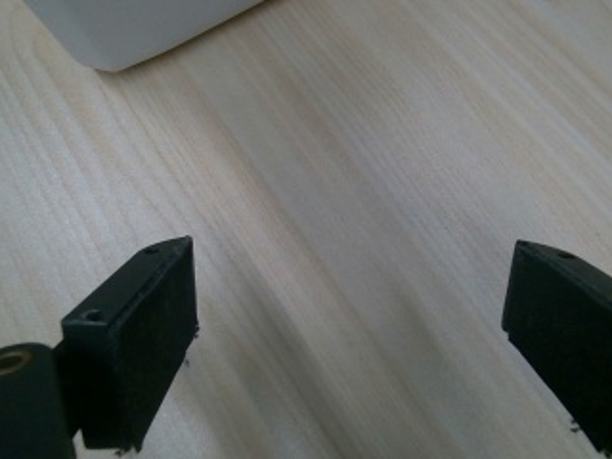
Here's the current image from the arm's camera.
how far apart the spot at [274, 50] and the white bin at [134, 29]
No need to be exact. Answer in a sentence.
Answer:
The distance is about 2 inches.
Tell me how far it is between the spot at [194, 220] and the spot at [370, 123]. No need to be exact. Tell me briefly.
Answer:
Best guess: 3 inches.
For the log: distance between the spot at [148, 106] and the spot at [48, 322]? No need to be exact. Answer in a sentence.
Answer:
The distance is about 3 inches.
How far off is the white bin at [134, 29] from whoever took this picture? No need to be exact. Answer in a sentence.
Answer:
The white bin at [134, 29] sits about 5 inches away.
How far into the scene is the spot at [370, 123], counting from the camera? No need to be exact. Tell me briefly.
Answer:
Somewhere near 6 inches.
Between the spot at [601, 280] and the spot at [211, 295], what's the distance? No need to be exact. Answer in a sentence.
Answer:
I get 4 inches.
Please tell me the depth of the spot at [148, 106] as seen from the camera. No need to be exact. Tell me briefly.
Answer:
Roughly 6 inches.
